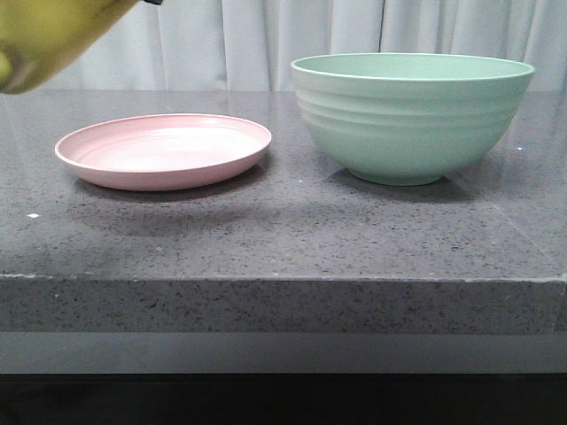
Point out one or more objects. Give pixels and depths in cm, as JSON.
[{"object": "green bowl", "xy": [385, 119], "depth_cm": 30.8}, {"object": "white curtain", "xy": [210, 44], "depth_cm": 80.5}, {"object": "pink plate", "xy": [112, 153], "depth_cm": 45.5}]
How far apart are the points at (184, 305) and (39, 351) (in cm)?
11.9
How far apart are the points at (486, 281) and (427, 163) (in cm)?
11.0
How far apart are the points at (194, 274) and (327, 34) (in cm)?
69.0
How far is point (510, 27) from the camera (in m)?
0.82
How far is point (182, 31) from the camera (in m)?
0.79
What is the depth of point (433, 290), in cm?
25.2
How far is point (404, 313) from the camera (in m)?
0.26
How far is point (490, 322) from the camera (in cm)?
26.0
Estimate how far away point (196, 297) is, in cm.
25.5
